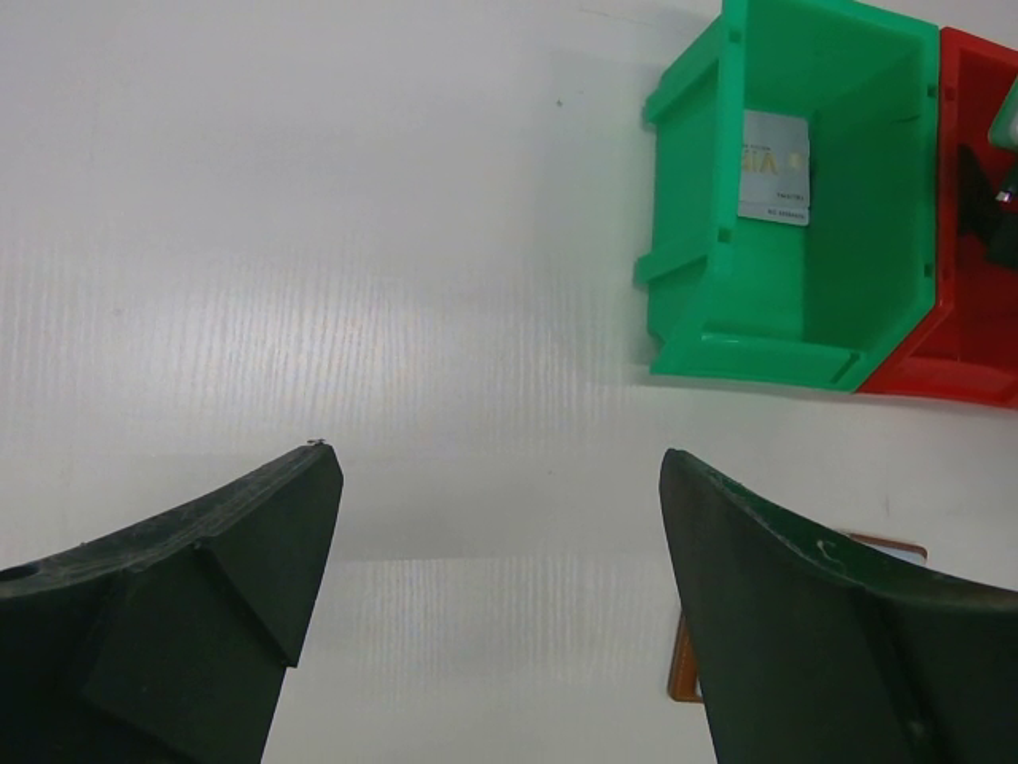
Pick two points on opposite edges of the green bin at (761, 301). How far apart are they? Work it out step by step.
True span ≈ 13.1 cm
Edge pixels: (655, 192), (934, 197)
Span in pixels = √((934 - 655)² + (197 - 192)²) = 279 px
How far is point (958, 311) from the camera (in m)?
0.39
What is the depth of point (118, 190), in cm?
27.1
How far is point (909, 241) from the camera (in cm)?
29.8
